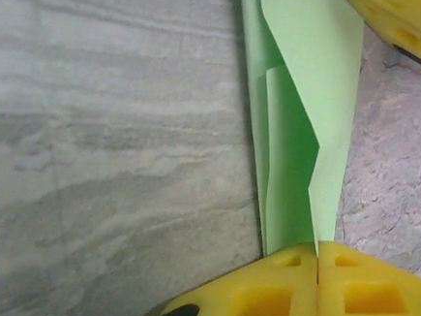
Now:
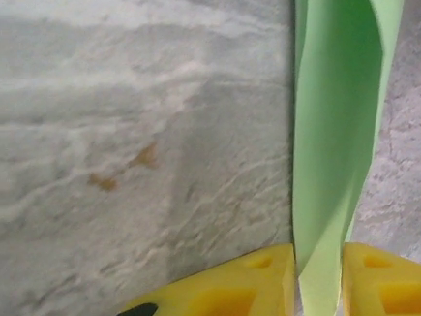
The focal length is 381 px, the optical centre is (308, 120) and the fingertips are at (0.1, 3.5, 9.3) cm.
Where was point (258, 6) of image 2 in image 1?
[193, 133]
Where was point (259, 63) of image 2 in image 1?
[197, 193]
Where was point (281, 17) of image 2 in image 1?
[220, 138]
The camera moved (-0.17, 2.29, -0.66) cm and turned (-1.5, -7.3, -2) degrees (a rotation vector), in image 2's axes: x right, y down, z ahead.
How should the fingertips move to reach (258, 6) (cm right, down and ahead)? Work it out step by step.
Same point in image 1: (193, 133)
Lens distortion: small
Corrected for the turn = (193, 133) rotated by (1.5, 7.3, 2) degrees = (244, 120)
Disparity in y = 120 - 6 = 114 px
Pixels from centre = 120 - 120 = 0 px
Depth = (focal length * move down - pixels from centre * move ahead) / disparity = (381 * 2.29 - 0 * (-0.66)) / 114 = (872.49 - 0) / 114 = 872.49 / 114 = 7.7 cm
Right of the camera = (x - centre x) * depth / focal length = (258 - 308) * 7.7 / 381 = -1.0 cm
Down from the camera = (y - centre y) * depth / focal length = (6 - 120) * 7.7 / 381 = -2.3 cm
Offset = (right, down, depth) - fingertips = (-1.0, -2.3, 7.7) - (0.1, 3.5, 9.3) = (-1.1, -5.8, -1.6) cm
Is that point where the fingertips would close? no
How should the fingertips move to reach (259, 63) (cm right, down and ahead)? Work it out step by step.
Same point in image 1: (197, 193)
Lens distortion: small
Corrected for the turn = (197, 193) rotated by (1.5, 7.3, 2) degrees = (246, 178)
Disparity in y = 178 - 63 = 115 px
Pixels from centre = 178 - 120 = 58 px
Depth = (focal length * move down - pixels from centre * move ahead) / disparity = (381 * 2.29 - 58 * (-0.66)) / 115 = (872.49 - (-38.28)) / 115 = 910.77 / 115 = 7.9 cm
Right of the camera = (x - centre x) * depth / focal length = (259 - 308) * 7.9 / 381 = -1.0 cm
Down from the camera = (y - centre y) * depth / focal length = (63 - 120) * 7.9 / 381 = -1.2 cm
Offset = (right, down, depth) - fingertips = (-1.0, -1.2, 7.9) - (0.1, 3.5, 9.3) = (-1.1, -4.7, -1.4) cm
Is that point where the fingertips would close? no
